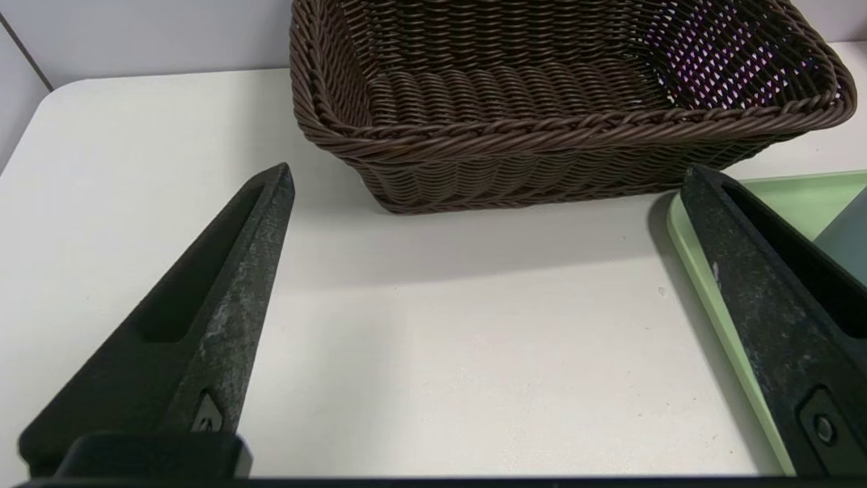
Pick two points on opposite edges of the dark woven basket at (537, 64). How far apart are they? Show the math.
True size ≈ 29.2 cm
Opposite edges: (292, 78), (825, 45)
Size in pixels = sqrt((825 - 292)^2 + (78 - 45)^2) = 534 px
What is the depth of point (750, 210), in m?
0.100
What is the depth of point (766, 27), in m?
0.320
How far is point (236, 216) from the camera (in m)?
0.098
